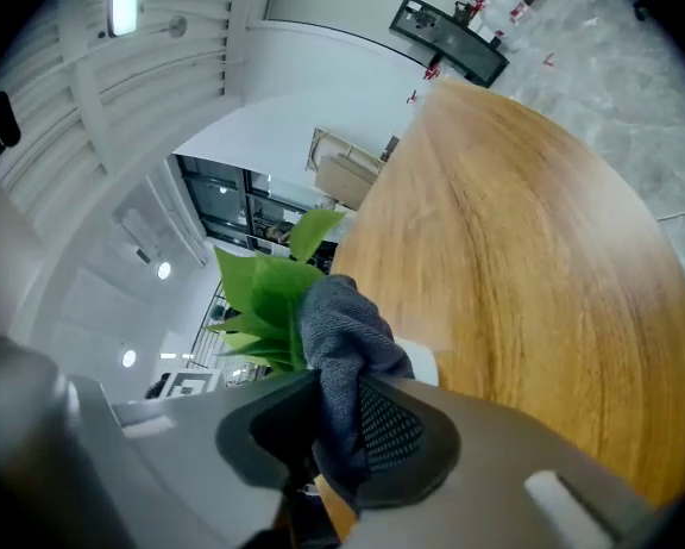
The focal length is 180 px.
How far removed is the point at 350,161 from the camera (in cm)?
237.7

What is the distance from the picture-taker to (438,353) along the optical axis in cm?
16.1

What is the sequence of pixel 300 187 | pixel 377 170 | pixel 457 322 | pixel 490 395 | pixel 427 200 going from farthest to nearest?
1. pixel 300 187
2. pixel 377 170
3. pixel 427 200
4. pixel 457 322
5. pixel 490 395

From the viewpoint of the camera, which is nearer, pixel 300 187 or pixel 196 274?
pixel 300 187

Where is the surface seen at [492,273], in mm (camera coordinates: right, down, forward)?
(133, -2, 131)

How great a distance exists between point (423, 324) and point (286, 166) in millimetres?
3440

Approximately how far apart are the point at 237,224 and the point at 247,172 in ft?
6.937

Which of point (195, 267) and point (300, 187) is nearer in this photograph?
point (300, 187)

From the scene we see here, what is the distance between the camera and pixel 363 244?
1.924 feet

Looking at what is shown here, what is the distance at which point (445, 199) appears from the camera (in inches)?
9.01

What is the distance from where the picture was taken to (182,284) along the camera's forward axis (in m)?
5.582

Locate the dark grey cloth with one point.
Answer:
[344,339]

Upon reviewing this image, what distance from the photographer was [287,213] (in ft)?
14.182

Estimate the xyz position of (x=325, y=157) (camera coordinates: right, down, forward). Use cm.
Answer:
(-26.7, -177.6, 248.3)

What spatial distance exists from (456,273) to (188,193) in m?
6.442

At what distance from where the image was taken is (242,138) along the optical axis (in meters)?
2.414

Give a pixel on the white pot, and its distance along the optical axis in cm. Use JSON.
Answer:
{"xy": [432, 361], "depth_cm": 16.3}

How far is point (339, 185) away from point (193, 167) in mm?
3940

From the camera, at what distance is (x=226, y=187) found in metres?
3.877
